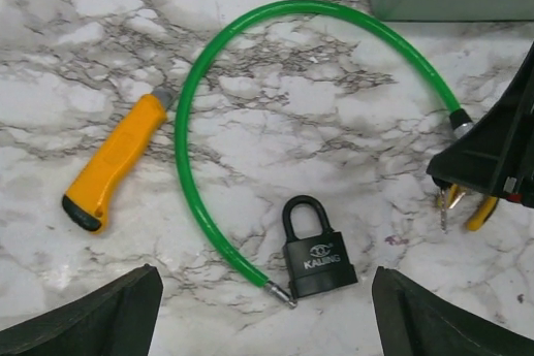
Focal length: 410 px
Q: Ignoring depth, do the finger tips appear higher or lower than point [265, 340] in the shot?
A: The finger tips are higher in the shot.
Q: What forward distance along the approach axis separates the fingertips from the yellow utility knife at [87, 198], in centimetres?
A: Something like 14 centimetres.
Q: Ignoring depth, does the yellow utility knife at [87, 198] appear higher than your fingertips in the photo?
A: Yes.
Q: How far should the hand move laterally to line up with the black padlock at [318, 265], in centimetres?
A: Roughly 4 centimetres right for the black padlock at [318, 265].
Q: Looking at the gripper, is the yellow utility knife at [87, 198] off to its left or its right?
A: The answer is left.
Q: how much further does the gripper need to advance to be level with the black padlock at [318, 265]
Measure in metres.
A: 0.11 metres ahead.
